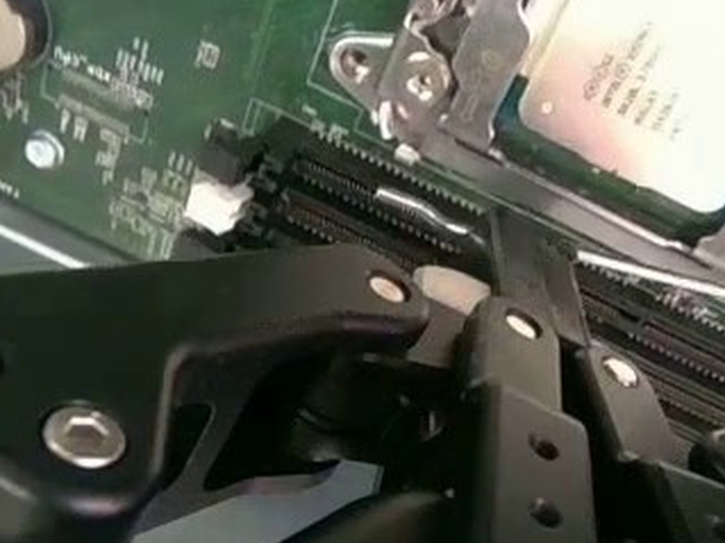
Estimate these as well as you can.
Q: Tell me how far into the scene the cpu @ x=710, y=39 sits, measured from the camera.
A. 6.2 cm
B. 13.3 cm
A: B. 13.3 cm
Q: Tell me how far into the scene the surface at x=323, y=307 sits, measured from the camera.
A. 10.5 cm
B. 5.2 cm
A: A. 10.5 cm
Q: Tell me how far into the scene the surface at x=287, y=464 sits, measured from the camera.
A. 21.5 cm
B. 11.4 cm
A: B. 11.4 cm
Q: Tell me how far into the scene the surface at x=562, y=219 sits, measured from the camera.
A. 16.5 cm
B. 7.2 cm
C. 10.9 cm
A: A. 16.5 cm
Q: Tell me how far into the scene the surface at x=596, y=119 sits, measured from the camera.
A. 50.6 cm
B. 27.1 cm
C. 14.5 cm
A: C. 14.5 cm
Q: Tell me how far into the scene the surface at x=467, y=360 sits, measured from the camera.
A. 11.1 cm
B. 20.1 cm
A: A. 11.1 cm
